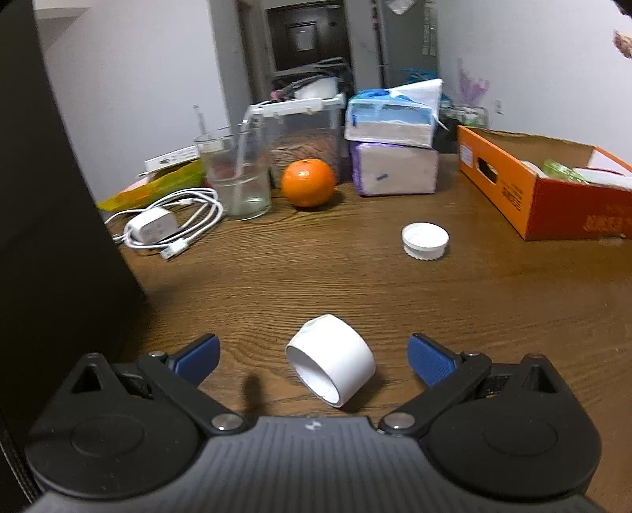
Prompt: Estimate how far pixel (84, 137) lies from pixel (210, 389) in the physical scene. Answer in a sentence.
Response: The distance is about 3460 millimeters.

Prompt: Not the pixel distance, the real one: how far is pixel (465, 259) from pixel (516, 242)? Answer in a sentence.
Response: My estimate is 72 millimeters.

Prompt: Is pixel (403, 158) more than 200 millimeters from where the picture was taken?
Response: Yes.

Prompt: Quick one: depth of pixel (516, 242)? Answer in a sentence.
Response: It's about 245 millimeters away.

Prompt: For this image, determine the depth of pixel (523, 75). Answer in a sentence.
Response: That's 1024 millimeters.

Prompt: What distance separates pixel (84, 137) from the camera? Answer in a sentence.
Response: Pixel (84, 137) sits about 2216 millimeters away.

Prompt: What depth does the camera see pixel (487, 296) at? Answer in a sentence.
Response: I'd estimate 197 millimeters.

